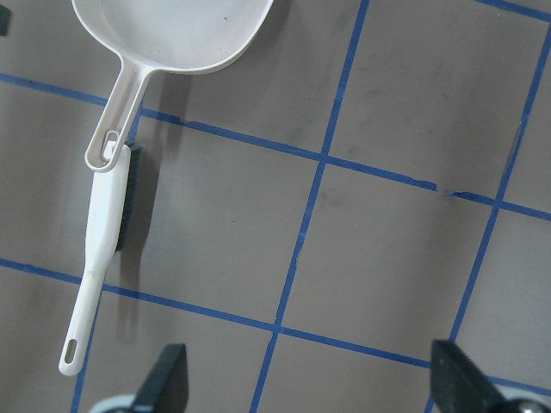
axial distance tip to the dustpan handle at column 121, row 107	29.1 centimeters.
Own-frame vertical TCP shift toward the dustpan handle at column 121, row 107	Up.
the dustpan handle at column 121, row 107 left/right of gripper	Left.
